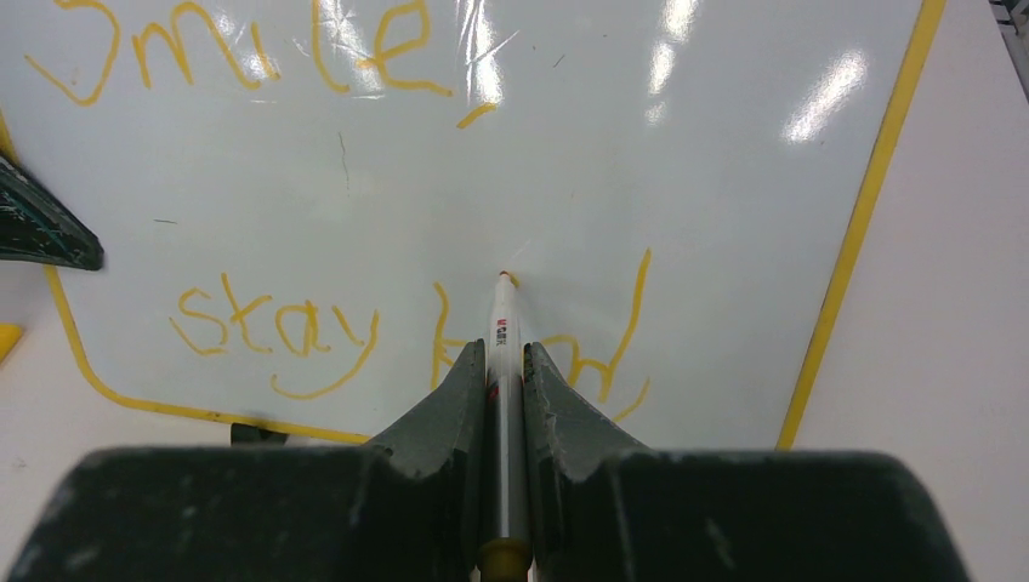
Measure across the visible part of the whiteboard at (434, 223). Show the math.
Actual size: about 32.4 cm
Endpoints: (85, 223), (847, 223)
Size in the image = 847 - 85 = 762 px
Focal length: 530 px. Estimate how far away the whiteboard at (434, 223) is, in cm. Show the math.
Distance from the camera = focal length * actual size / size in the image = 530 * 32.4 / 762 = 22.5 cm
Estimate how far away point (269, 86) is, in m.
0.199
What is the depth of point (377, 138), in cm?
20.2
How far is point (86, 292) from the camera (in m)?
0.258
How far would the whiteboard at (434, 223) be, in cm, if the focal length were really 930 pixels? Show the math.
Distance from the camera = focal length * actual size / size in the image = 930 * 32.4 / 762 = 39.5 cm
